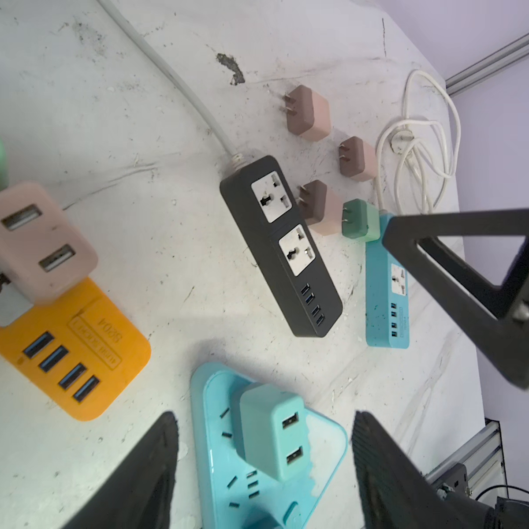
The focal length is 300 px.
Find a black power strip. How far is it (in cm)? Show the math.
Pixel: (255, 190)
Endpoints: (243, 167), (326, 333)
Apparent size = √((326 − 243)² + (333 − 167)²) = 186 px
Actual size ≈ 15.7 cm
Distance = focal length × actual size / apparent size = 300 × 15.7 / 186 = 25.3 cm
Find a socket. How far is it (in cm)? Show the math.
Pixel: (388, 302)
Endpoints: (366, 293), (407, 293)
Apparent size = 407 − 366 = 41 px
Actual size ≈ 5.3 cm
Distance = focal length × actual size / apparent size = 300 × 5.3 / 41 = 38.8 cm
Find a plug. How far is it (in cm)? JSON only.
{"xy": [23, 232], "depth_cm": 11.1}
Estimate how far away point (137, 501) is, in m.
0.066
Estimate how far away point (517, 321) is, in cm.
11.3
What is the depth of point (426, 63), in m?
0.633
